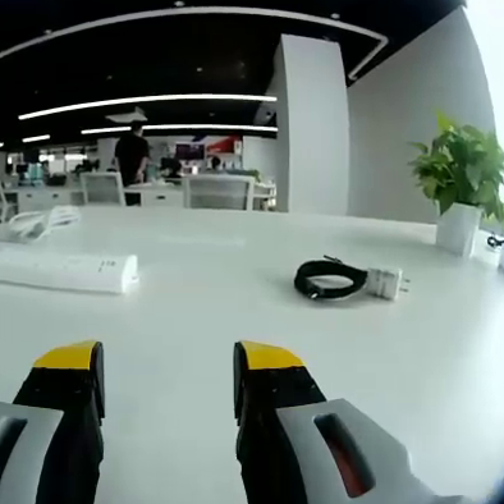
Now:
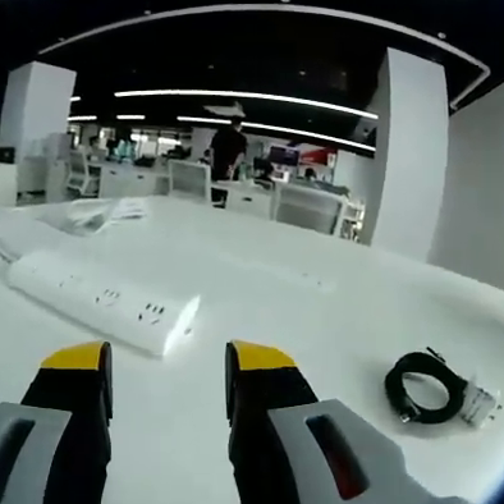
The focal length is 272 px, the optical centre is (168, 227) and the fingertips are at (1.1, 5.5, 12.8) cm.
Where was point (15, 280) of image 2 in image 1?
out of view
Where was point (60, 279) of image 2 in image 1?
[32, 262]
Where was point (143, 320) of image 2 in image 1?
[102, 272]
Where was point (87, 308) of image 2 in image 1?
[57, 276]
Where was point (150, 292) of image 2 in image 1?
[102, 256]
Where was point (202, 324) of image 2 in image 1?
[145, 275]
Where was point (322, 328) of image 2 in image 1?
[240, 267]
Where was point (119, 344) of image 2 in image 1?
[86, 293]
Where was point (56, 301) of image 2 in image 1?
[31, 278]
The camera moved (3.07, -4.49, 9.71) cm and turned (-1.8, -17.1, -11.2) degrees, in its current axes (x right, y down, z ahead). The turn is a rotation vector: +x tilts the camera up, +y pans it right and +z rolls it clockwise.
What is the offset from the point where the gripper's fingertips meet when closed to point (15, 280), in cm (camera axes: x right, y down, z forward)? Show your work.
Same point in image 1: out of view, so can't triangulate
Depth ≈ 27.0 cm
Right of the camera ≈ -17.4 cm
Down from the camera ≈ 6.0 cm
Offset = (right, down, depth) - fingertips = (-17.4, 6.0, 27.0) - (1.1, 5.5, 12.8) = (-18.5, 0.5, 14.2) cm
Between the fingers? no
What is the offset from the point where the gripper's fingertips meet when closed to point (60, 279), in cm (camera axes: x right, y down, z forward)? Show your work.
Same point in image 1: (32, 262)
Lens distortion: too large to triangulate
Depth ≈ 26.3 cm
Right of the camera ≈ -11.2 cm
Down from the camera ≈ 5.4 cm
Offset = (right, down, depth) - fingertips = (-11.2, 5.4, 26.3) - (1.1, 5.5, 12.8) = (-12.3, -0.1, 13.5) cm
Between the fingers? no
